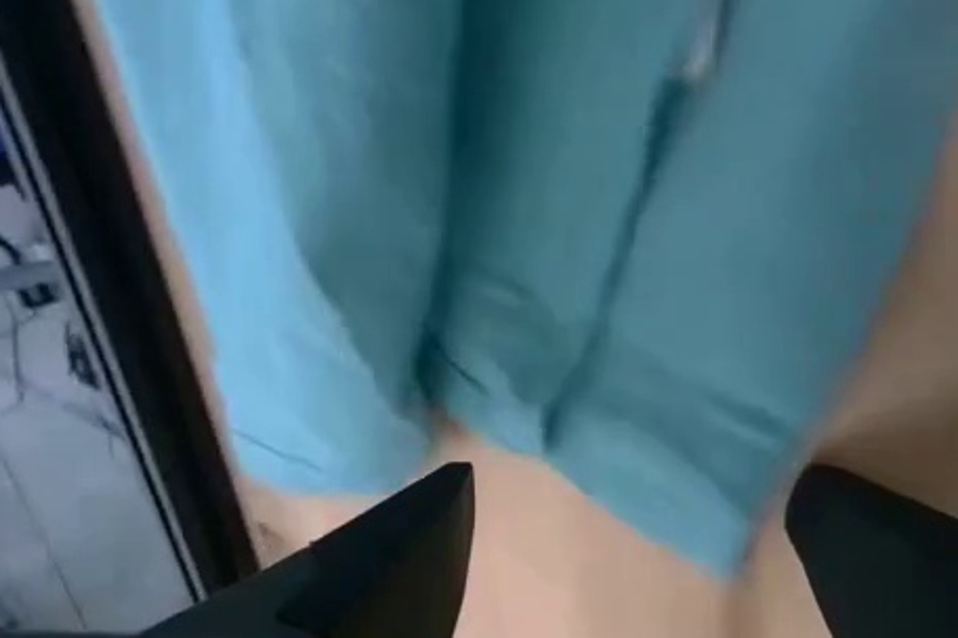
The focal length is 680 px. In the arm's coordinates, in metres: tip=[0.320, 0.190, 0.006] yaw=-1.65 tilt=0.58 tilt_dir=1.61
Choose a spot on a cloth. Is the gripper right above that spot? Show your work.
Cloth: at (404, 139)
Spot straight below the gripper: (677, 461)
Offset right in the image ≈ -0.043 m
Offset up in the image ≈ 0.053 m
Image right, in the arm's axes = (cos(yaw), sin(yaw)) = (cos(-1.65), sin(-1.65)) = (-0.079, -0.997)
Image up, in the arm's axes = (-sin(yaw), cos(yaw)) = (0.997, -0.079)
Move = offset right · image right + offset up · image up = -0.043 · (-0.079, -0.997) + 0.053 · (0.997, -0.079) = (0.056, 0.039) m
Goal = tip + move = (0.320, 0.190) + (0.056, 0.039) = (0.376, 0.229) m
Distance to move = √(0.056² + 0.039²) = 0.068 m
Lined up (within 0.02 m)? 0.068 ≥ 0.02, so no
